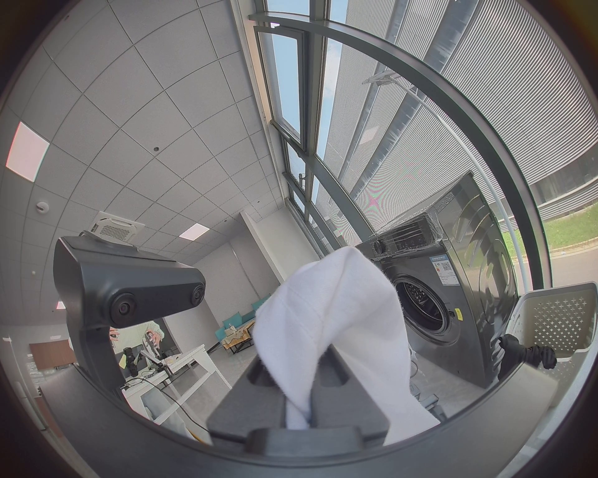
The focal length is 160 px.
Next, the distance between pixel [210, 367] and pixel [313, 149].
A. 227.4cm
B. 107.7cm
A
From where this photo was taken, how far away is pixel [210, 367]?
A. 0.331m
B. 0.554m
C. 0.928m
C
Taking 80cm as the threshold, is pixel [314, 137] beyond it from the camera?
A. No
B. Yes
B
